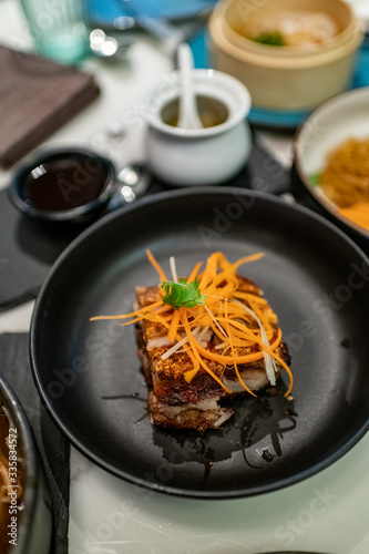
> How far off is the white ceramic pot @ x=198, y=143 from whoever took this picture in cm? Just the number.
54.7
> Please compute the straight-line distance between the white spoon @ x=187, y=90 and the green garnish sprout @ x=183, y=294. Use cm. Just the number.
19.8
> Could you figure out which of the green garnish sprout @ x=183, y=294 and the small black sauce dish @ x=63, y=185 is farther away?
small black sauce dish
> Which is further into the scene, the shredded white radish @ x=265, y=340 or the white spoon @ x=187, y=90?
white spoon
